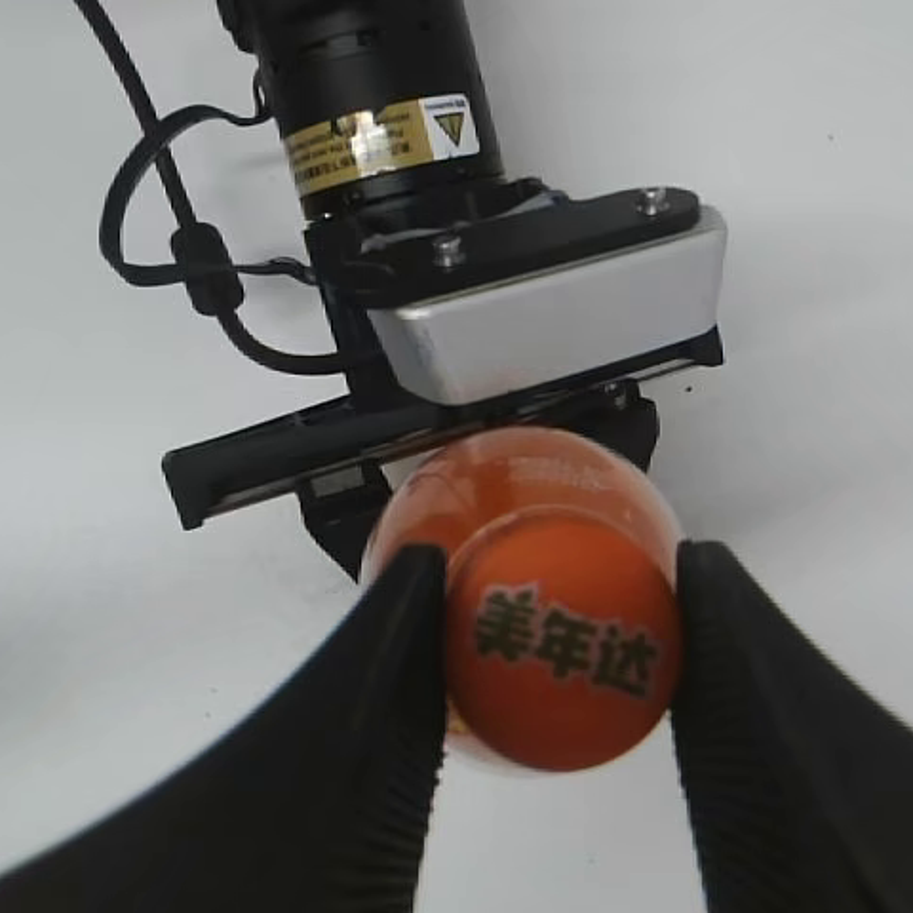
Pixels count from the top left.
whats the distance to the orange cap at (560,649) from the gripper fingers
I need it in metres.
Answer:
0.016 metres.
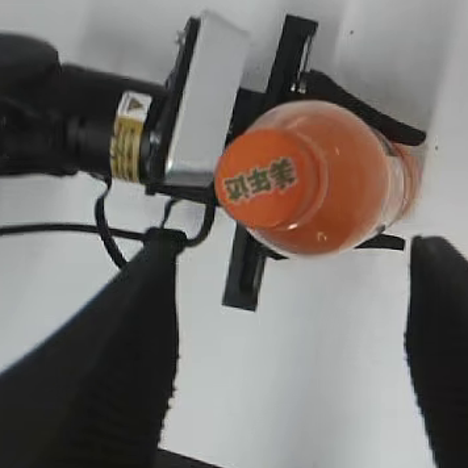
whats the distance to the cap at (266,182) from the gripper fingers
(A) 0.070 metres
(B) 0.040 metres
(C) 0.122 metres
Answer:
A
